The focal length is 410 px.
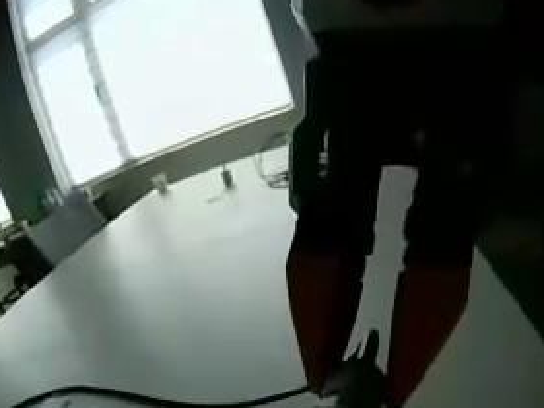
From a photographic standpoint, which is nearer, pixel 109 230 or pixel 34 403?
pixel 34 403

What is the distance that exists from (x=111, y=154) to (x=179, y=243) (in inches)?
82.09

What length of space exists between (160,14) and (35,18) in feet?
3.848

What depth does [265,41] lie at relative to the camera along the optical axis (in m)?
2.342

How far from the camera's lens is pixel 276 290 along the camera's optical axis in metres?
0.583

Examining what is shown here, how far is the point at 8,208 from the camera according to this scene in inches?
123.61

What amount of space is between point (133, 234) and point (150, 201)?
55.4cm

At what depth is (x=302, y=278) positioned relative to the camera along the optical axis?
13.9 centimetres

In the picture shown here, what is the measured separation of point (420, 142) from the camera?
0.484 feet

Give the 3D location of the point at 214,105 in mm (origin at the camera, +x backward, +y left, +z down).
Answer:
(-2536, 370, -616)

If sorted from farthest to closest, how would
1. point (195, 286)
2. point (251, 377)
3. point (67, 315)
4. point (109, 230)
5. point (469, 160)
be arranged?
point (109, 230) > point (67, 315) > point (195, 286) > point (251, 377) > point (469, 160)

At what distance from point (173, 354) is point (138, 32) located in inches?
98.68

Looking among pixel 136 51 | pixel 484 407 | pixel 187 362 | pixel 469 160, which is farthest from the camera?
pixel 136 51

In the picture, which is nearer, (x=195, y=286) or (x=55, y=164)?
(x=195, y=286)

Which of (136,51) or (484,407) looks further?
(136,51)

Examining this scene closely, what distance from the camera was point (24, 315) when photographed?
934mm

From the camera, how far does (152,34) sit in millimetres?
2469

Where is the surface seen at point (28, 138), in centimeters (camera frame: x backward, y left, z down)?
(-287.7, 197.7, -55.3)

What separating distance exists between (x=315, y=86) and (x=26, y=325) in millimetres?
977

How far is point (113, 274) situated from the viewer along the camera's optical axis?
96.0 centimetres

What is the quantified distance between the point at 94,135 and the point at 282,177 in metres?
2.061

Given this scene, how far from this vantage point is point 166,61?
251.0cm

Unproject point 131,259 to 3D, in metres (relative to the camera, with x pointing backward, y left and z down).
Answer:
(-1.031, 0.372, 0.137)
